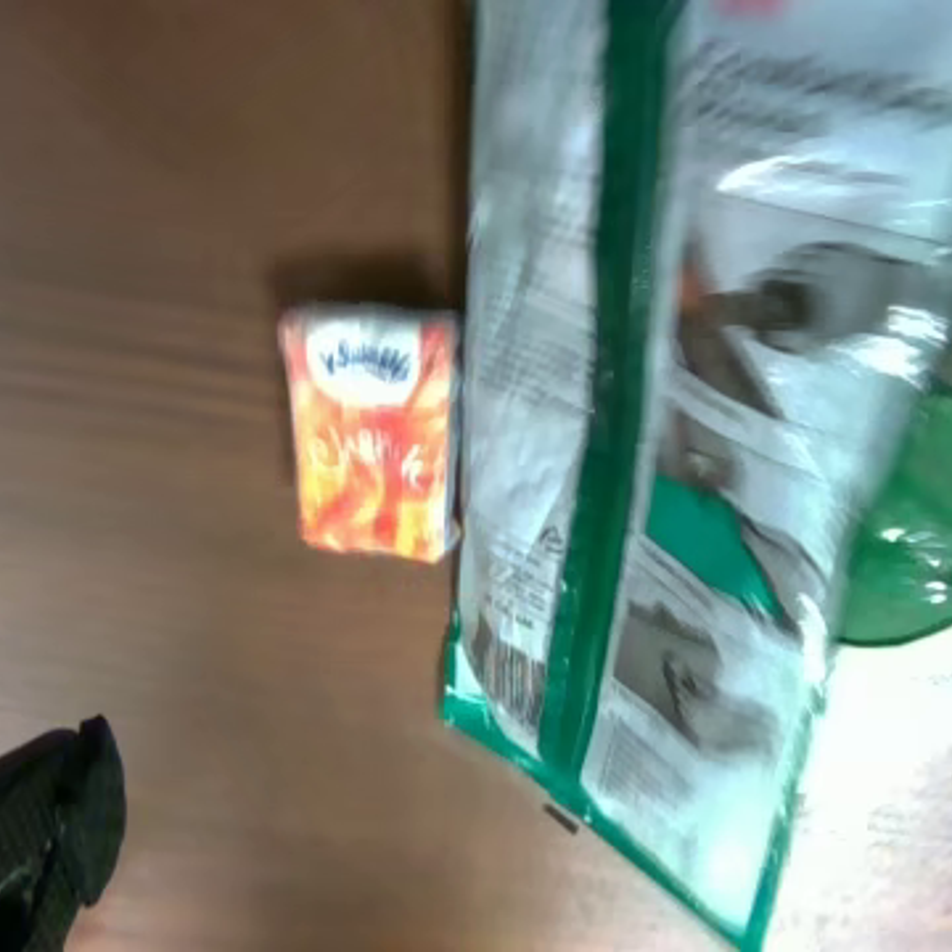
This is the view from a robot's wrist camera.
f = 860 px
### What lateral offset do the fingertips have to make up to be aligned with the orange-and-white crinkly plastic packet near (374, 382)? Give it in inches. Answer in JSON. Positive means right.
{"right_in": -1.7}

### Determine if the end effector, advanced 3.3 inches along its pointing direction, would still be short of the orange-and-white crinkly plastic packet near (374, 382). Answer in JSON.
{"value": true}

